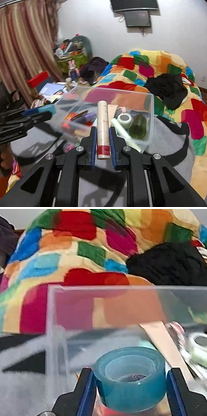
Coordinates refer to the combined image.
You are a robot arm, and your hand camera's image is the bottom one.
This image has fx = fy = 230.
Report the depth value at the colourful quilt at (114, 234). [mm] approximately 792 millimeters
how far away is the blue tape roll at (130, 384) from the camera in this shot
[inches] approximately 4 inches
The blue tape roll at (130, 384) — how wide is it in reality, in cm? approximately 4 centimeters
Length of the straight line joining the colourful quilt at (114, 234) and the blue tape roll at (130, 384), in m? approximately 0.77 meters
